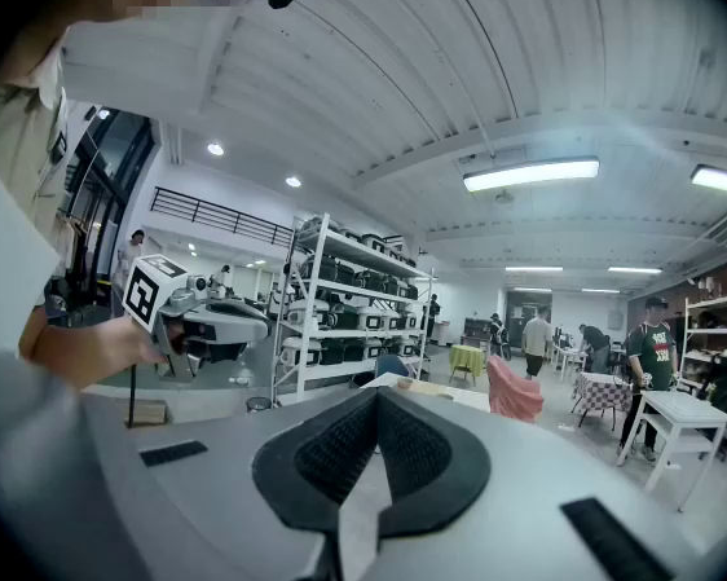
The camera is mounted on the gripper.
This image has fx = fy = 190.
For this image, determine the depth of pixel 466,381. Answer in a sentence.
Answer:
Its depth is about 3.47 metres.
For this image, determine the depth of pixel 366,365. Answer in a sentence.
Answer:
Its depth is about 2.17 metres.
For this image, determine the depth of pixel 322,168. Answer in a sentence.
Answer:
Its depth is about 2.09 metres.
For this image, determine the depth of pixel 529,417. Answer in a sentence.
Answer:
Its depth is about 1.38 metres.
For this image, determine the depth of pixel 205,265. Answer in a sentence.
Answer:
Its depth is about 6.12 metres.
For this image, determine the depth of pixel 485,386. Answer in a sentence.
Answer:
Its depth is about 3.18 metres.
